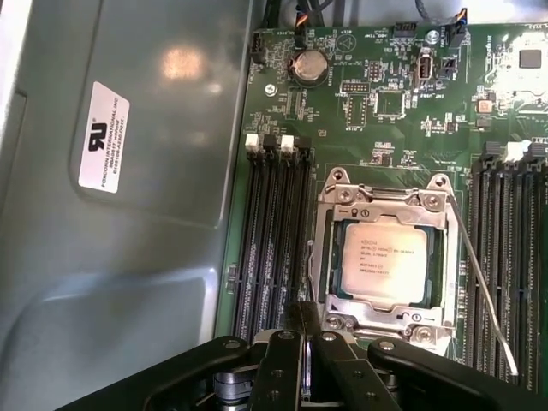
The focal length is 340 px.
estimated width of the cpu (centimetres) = 4.3
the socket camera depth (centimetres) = 18.3
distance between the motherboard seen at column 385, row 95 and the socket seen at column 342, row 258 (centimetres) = 9.9
